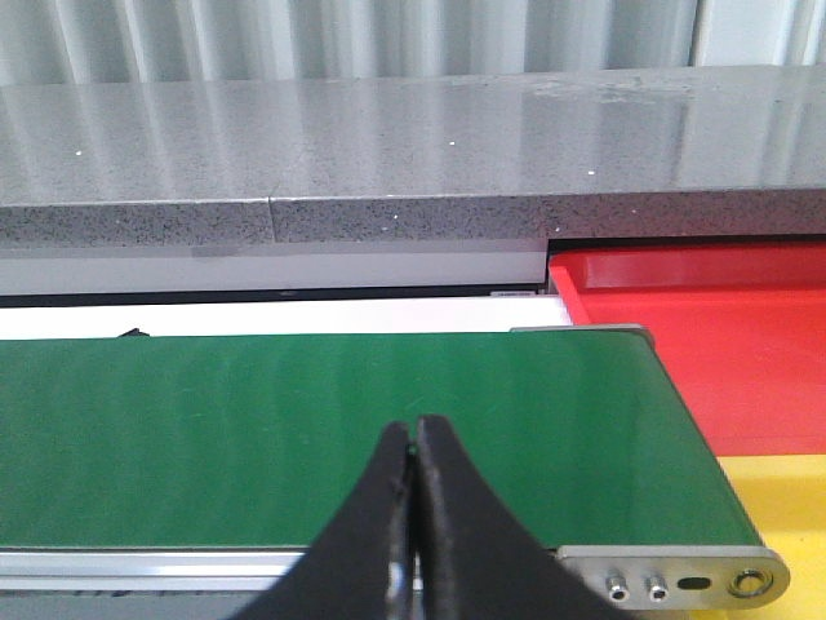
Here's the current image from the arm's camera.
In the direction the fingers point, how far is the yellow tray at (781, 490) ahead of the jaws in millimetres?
about 161 mm
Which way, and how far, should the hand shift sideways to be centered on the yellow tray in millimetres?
right by 176 mm
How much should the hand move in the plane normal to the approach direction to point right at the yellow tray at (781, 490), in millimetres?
right by 176 mm; down by 127 mm
